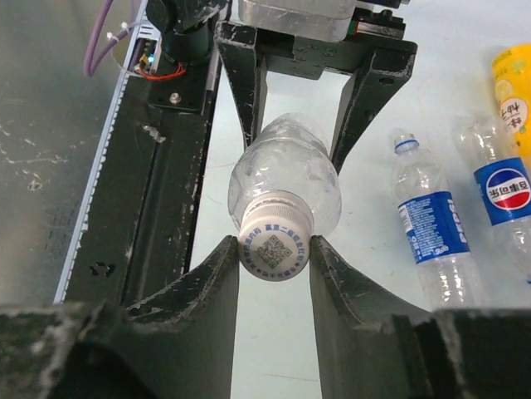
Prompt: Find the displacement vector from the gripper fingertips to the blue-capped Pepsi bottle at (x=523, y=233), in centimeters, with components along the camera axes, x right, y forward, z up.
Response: [30.6, 28.8, -2.3]

